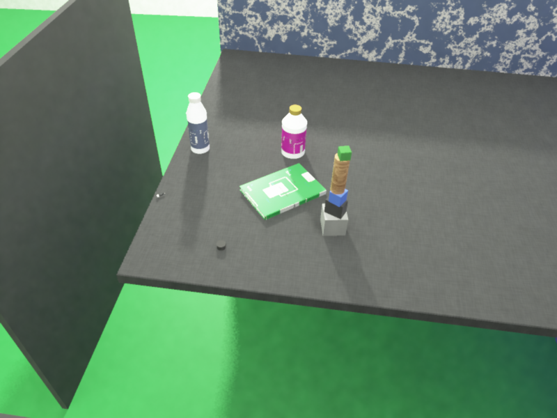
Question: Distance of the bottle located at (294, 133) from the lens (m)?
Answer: 1.20

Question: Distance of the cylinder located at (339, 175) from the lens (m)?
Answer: 0.95

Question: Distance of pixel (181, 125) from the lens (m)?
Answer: 2.67

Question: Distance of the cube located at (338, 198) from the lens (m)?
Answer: 0.99

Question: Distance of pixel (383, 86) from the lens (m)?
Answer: 1.54

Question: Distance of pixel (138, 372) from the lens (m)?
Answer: 1.62

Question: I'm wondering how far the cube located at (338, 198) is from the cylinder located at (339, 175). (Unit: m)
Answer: 0.06

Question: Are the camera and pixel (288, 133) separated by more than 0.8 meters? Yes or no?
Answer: Yes

